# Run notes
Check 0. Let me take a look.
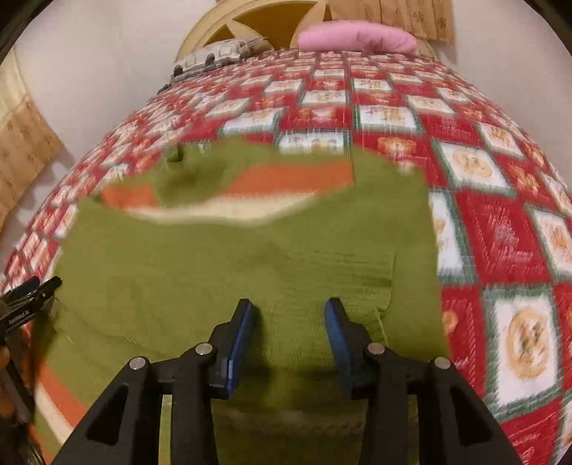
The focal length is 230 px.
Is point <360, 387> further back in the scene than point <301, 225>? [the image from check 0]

No.

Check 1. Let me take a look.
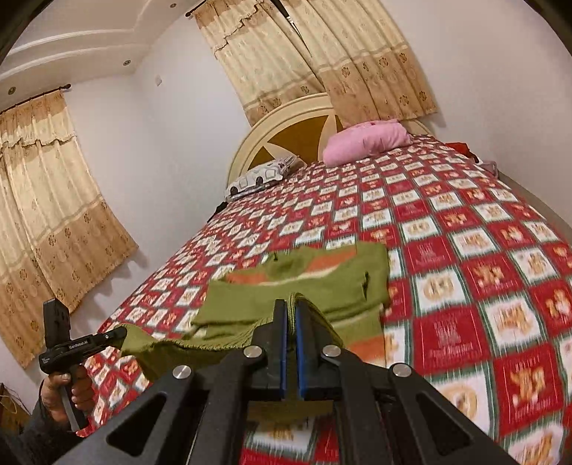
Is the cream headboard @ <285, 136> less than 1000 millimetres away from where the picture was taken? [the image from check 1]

No.

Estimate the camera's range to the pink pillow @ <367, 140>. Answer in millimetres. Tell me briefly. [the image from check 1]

That's 1161 millimetres.

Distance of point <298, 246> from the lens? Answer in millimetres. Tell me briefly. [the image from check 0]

Roughly 136 millimetres from the viewpoint.

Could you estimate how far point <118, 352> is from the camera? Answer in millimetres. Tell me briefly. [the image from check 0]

The depth is 109 millimetres.

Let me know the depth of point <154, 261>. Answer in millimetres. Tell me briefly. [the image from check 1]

It's about 1897 millimetres away.

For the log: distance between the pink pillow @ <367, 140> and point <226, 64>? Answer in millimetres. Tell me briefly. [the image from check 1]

Just about 1461 millimetres.

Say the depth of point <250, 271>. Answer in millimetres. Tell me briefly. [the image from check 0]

Roughly 133 millimetres.

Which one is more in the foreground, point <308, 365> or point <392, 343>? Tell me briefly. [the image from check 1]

The nearer one is point <308, 365>.

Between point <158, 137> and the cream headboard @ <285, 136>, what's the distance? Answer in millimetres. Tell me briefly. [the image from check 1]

approx 1558 millimetres

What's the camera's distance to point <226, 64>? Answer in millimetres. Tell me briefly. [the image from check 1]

The depth is 1593 millimetres.

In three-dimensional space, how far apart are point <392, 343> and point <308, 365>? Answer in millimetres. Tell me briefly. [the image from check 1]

roughly 228 millimetres

